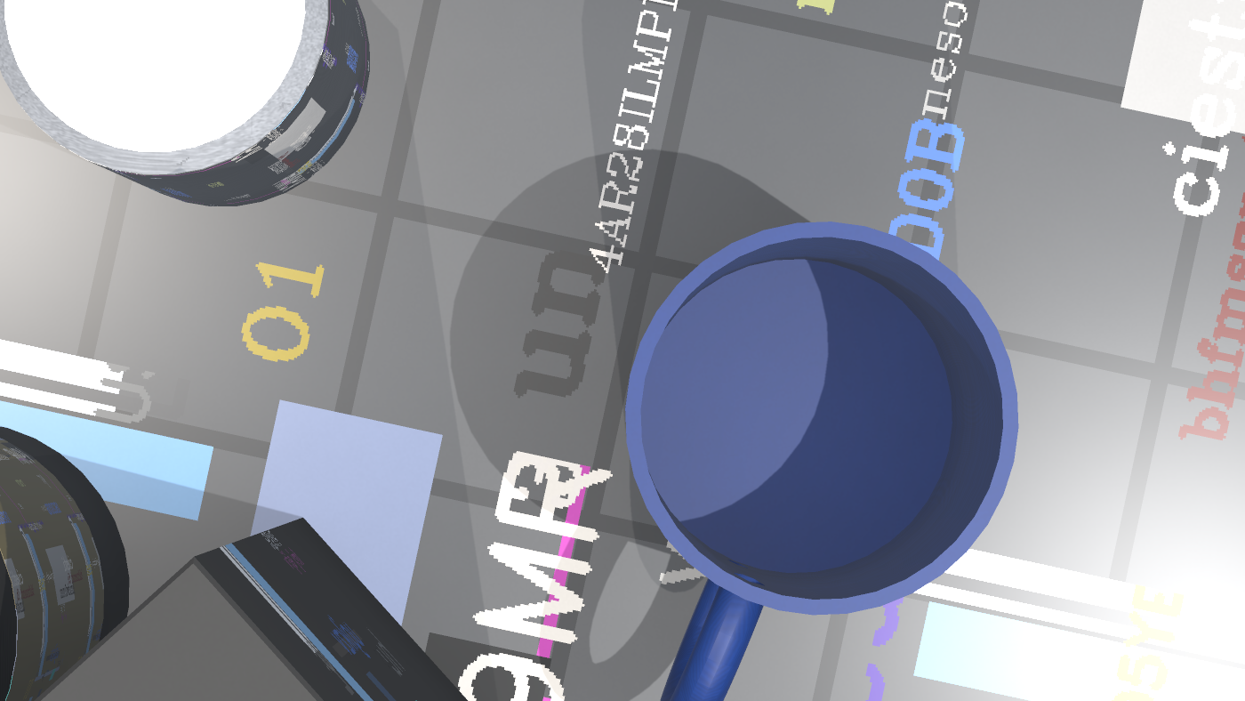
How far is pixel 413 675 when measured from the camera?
753 millimetres

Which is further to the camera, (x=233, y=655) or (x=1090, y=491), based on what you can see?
(x=1090, y=491)

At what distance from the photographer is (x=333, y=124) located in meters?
0.768

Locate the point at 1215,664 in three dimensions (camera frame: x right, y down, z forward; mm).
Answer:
(133, 71, 811)

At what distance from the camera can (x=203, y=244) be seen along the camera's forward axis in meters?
0.812

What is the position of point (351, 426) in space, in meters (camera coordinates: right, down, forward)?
(-0.061, 0.017, 0.812)

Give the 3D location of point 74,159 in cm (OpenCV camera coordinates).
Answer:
(-12.4, -4.3, 81.3)

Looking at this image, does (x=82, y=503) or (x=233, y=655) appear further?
(x=82, y=503)

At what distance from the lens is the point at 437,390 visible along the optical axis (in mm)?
812

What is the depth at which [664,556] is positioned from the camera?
81.1cm

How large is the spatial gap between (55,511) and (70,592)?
0.88 inches

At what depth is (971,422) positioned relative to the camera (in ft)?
2.502

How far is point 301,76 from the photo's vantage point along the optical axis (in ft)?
2.274

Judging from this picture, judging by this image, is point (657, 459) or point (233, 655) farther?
point (657, 459)

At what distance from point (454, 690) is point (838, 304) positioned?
122 millimetres

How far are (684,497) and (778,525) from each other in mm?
22

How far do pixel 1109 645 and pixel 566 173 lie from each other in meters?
0.162

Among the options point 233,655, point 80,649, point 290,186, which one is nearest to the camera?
point 233,655

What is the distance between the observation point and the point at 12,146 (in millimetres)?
813

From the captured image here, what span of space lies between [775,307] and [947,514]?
82 millimetres

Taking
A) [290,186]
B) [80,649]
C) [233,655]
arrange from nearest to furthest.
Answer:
[233,655] < [80,649] < [290,186]

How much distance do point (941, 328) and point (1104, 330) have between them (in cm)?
5.7

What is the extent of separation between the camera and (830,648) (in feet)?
2.661
